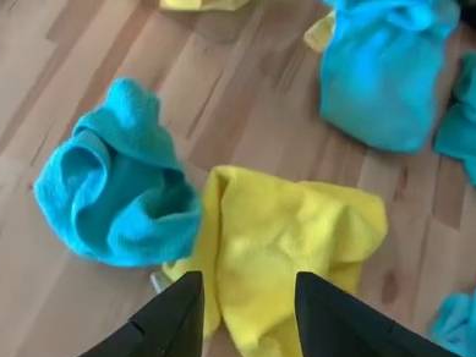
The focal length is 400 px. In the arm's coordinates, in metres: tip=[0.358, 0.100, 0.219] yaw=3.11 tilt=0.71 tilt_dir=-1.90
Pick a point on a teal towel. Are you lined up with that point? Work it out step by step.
Teal towel: pixel (115, 196)
Spot straight below the gripper: (162, 336)
Error right in the picture ≈ -0.044 m
Error up in the picture ≈ 0.094 m
Picture right, in the arm's axes = (cos(yaw), sin(yaw)) = (cos(3.11), sin(3.11)) = (-1.000, 0.032)
Picture up, in the arm's axes = (-sin(yaw), cos(yaw)) = (-0.032, -1.000)
Move = error right * picture right + error up * picture up = -0.044 * (-1.000, 0.032) + 0.094 * (-0.032, -1.000) = (0.041, -0.095) m
New position = tip + move = (0.358, 0.100) + (0.041, -0.095) = (0.399, 0.005) m
Length of the move = sqrt(0.041^2 + (-0.095)^2) = 0.103 m
Lined up (within 0.02 m)? 0.103 >= 0.02, so no
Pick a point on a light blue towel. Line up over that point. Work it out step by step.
Light blue towel: pixel (382, 61)
Spot straight below the gripper: (162, 336)
Error right in the picture ≈ 0.214 m
Error up in the picture ≈ 0.280 m
Picture right, in the arm's axes = (cos(yaw), sin(yaw)) = (cos(3.11), sin(3.11)) = (-1.000, 0.032)
Picture up, in the arm's axes = (-sin(yaw), cos(yaw)) = (-0.032, -1.000)
Move = error right * picture right + error up * picture up = 0.214 * (-1.000, 0.032) + 0.280 * (-0.032, -1.000) = (-0.223, -0.273) m
New position = tip + move = (0.358, 0.100) + (-0.223, -0.273) = (0.135, -0.173) m
Length of the move = sqrt((-0.223)^2 + (-0.273)^2) = 0.353 m
Already lined up (within 0.02 m)? 0.353 >= 0.02, so no
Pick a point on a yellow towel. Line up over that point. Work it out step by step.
Yellow towel: pixel (284, 226)
Spot straight below the gripper: (162, 336)
Error right in the picture ≈ 0.090 m
Error up in the picture ≈ 0.086 m
Picture right, in the arm's axes = (cos(yaw), sin(yaw)) = (cos(3.11), sin(3.11)) = (-1.000, 0.032)
Picture up, in the arm's axes = (-sin(yaw), cos(yaw)) = (-0.032, -1.000)
Move = error right * picture right + error up * picture up = 0.090 * (-1.000, 0.032) + 0.086 * (-0.032, -1.000) = (-0.093, -0.083) m
New position = tip + move = (0.358, 0.100) + (-0.093, -0.083) = (0.265, 0.017) m
Length of the move = sqrt((-0.093)^2 + (-0.083)^2) = 0.125 m
Already lined up (within 0.02 m)? 0.125 >= 0.02, so no
